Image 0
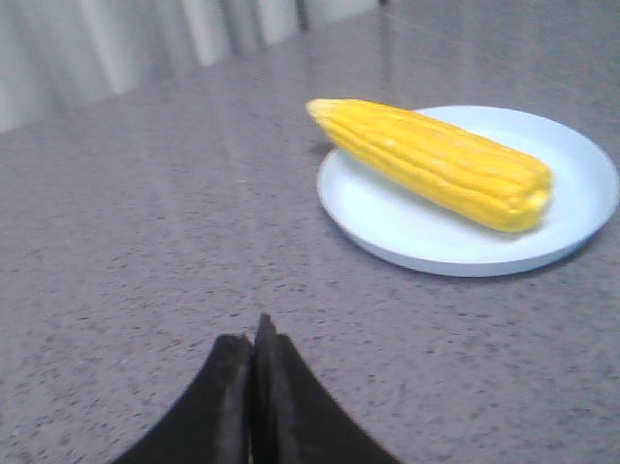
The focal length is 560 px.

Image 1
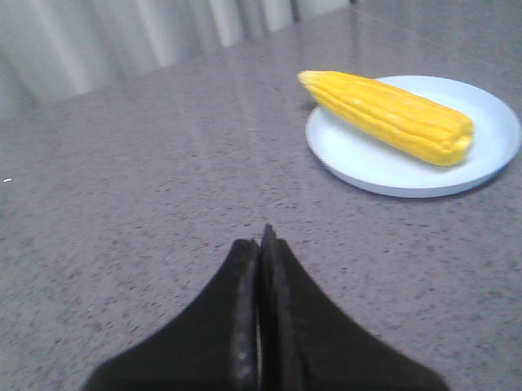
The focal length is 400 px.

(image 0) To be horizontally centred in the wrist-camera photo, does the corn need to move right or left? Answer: left
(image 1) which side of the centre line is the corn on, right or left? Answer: right
